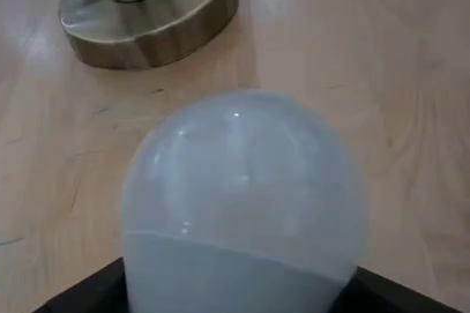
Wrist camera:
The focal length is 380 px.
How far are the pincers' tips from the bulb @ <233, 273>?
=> The fingertips are 1.9 centimeters from the bulb @ <233, 273>.
